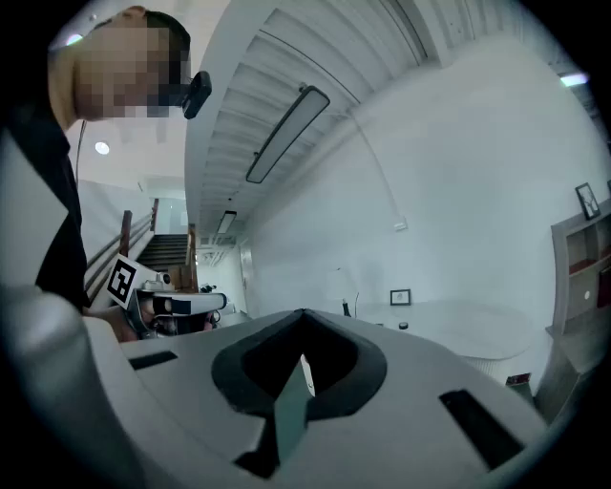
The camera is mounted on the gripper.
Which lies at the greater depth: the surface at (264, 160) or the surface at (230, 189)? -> The surface at (230, 189)
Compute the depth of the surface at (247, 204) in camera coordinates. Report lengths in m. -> 2.79 m
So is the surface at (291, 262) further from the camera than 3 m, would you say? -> No
